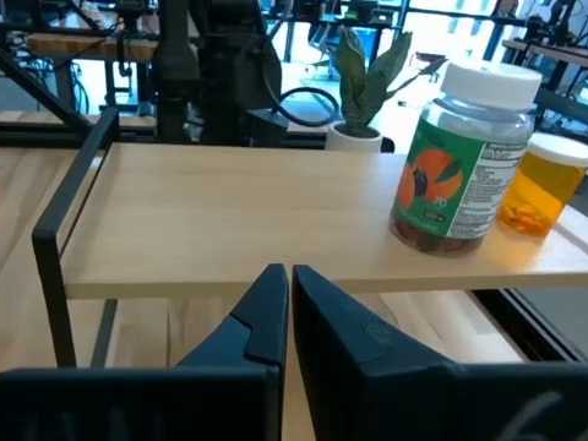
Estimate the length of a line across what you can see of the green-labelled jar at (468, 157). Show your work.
True size ≈ 6.0 cm
Endpoints: (413, 139), (515, 173)
Size in the image = √((515 − 413)² + (173 − 139)²) = 108 px
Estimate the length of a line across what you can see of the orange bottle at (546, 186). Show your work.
True size ≈ 7.3 cm
Endpoints: (526, 232), (568, 139)
Size in the image = √((568 − 526)² + (232 − 139)²) = 102 px
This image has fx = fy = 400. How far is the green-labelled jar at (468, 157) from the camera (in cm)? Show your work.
Distance from the camera = focal length × true size ÷ size in the image = 400 × 6.0 ÷ 108 = 22.2 cm
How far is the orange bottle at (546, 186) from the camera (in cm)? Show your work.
Distance from the camera = focal length × true size ÷ size in the image = 400 × 7.3 ÷ 102 = 28.6 cm
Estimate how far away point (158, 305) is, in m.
0.400
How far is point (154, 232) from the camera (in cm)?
26.0
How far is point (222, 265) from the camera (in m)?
0.237
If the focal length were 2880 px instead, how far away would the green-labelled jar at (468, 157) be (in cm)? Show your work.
Distance from the camera = focal length × true size ÷ size in the image = 2880 × 6.0 ÷ 108 = 160.0 cm
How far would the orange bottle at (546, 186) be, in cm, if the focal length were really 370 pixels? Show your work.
Distance from the camera = focal length × true size ÷ size in the image = 370 × 7.3 ÷ 102 = 26.5 cm
